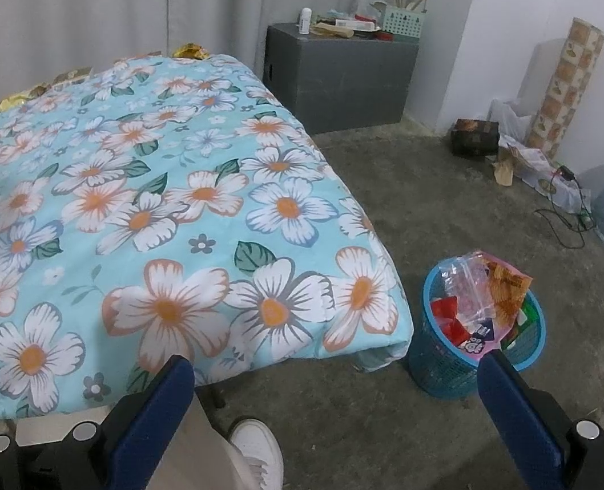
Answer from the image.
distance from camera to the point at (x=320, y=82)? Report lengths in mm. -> It's 1181 millimeters away.
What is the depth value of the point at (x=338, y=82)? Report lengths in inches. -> Roughly 47.9 inches.
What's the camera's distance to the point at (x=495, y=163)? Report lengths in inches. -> 51.4 inches, roughly.
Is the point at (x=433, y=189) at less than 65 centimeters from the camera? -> no
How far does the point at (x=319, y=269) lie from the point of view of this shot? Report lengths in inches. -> Close to 8.4 inches.
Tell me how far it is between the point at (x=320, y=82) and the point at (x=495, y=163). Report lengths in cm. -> 80.2 centimeters or so.
